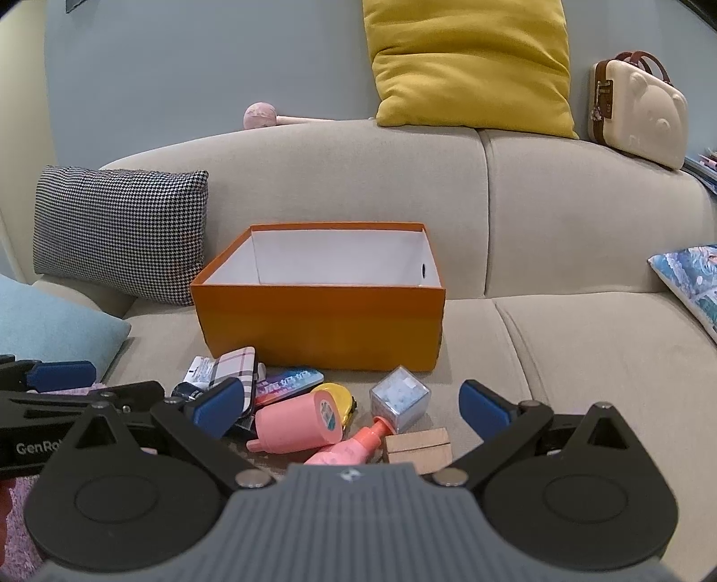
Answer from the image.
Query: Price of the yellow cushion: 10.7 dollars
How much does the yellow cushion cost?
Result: The yellow cushion costs 10.7 dollars.
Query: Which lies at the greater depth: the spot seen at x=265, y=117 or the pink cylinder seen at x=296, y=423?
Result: spot seen at x=265, y=117
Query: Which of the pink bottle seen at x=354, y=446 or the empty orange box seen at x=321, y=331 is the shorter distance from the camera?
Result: pink bottle
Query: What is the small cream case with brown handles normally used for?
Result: Carrying belongings
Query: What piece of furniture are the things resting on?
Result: A beige sofa
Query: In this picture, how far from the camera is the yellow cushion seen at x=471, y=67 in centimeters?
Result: 47
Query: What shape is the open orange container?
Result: It is a rectangular box.
